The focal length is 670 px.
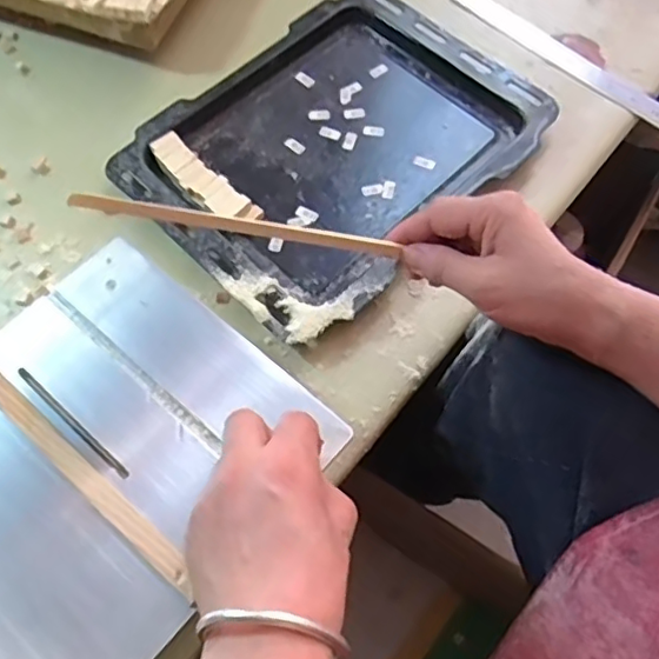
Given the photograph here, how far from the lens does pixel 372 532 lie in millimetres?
773

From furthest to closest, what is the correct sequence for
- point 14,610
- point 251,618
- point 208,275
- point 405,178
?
1. point 405,178
2. point 208,275
3. point 14,610
4. point 251,618

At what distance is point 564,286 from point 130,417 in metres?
0.28

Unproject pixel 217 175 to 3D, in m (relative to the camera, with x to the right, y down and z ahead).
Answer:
(-0.102, -0.139, 0.603)

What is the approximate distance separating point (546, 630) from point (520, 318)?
0.18 m

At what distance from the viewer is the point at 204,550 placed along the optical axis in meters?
0.32

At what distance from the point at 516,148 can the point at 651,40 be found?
23.6 cm

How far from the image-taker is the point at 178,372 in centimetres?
43.9

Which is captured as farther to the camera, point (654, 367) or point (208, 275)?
point (208, 275)

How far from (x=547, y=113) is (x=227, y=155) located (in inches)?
12.04

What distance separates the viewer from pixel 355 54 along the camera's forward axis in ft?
2.28

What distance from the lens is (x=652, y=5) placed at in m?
0.73

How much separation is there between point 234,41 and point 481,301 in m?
0.46

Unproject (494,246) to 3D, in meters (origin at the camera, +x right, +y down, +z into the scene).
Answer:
(0.100, -0.050, 0.407)

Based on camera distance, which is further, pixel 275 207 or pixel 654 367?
pixel 275 207

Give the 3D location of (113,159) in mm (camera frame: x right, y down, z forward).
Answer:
(-197, -155, 605)

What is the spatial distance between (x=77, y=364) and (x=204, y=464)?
4.45 inches

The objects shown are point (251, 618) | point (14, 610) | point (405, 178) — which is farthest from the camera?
point (405, 178)

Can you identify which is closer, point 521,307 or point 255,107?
point 521,307

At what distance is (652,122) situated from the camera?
66.7 centimetres

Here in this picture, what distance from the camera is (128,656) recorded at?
363 mm

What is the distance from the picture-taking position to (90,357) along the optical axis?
0.45 metres

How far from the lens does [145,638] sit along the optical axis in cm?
36.6
